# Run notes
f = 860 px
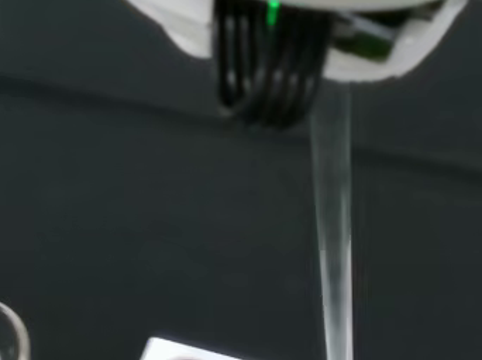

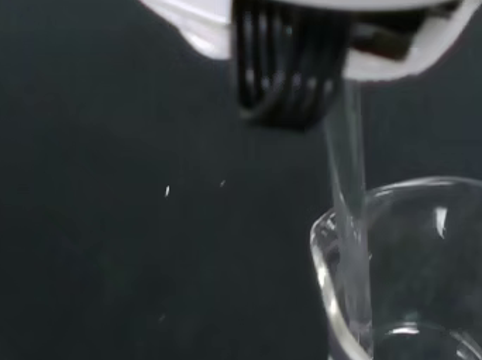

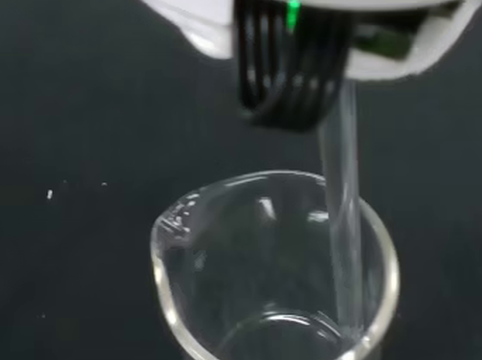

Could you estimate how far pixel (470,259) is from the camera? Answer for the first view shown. Roughly 53.0 cm.
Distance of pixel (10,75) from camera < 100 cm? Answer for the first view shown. Yes
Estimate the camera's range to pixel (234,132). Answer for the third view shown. Depth: 38.9 cm.
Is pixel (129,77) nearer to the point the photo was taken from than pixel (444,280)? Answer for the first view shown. No
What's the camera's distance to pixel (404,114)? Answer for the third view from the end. It's roughly 62.5 cm from the lens.
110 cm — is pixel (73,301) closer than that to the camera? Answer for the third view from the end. Yes
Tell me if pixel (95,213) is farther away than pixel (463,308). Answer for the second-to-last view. Yes
